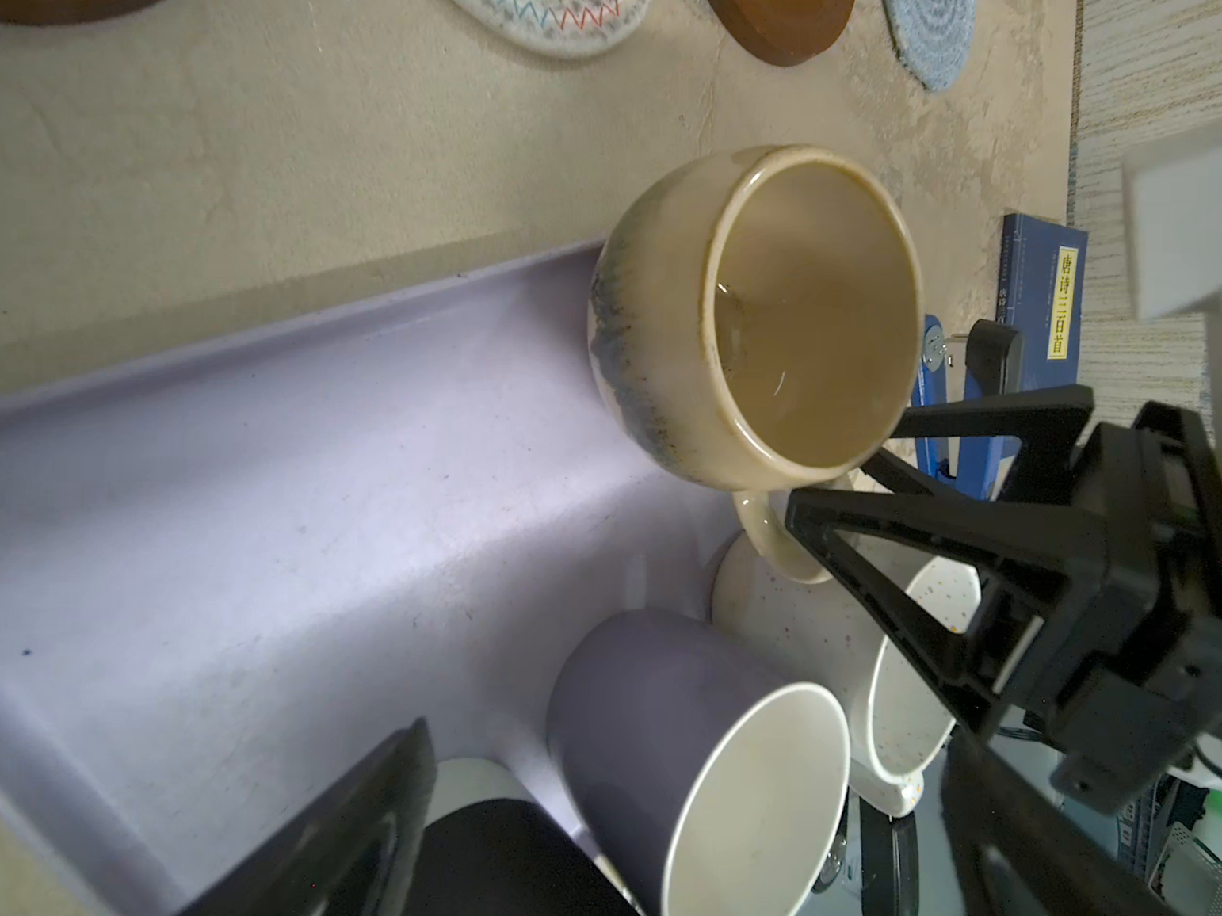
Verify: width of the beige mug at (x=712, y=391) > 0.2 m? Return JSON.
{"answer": false}

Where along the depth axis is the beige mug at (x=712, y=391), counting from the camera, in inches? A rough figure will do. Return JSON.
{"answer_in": 5}

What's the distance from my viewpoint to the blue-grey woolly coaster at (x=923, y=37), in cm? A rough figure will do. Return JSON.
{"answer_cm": 30}

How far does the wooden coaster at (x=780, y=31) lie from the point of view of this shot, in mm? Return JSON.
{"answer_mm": 229}

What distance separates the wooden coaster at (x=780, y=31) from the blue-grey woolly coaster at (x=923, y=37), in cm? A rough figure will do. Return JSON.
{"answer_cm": 13}

